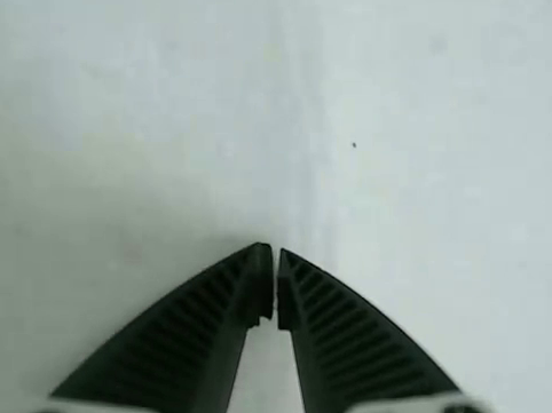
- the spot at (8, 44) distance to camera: 5 inches
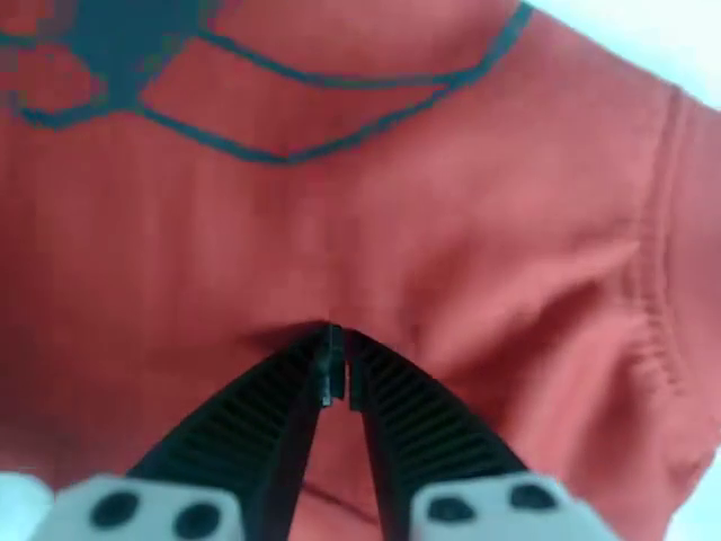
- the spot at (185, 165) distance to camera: 5 inches
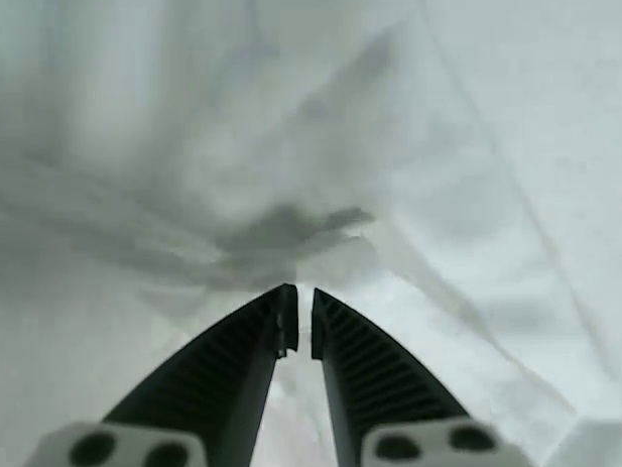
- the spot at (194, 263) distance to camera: 6 inches
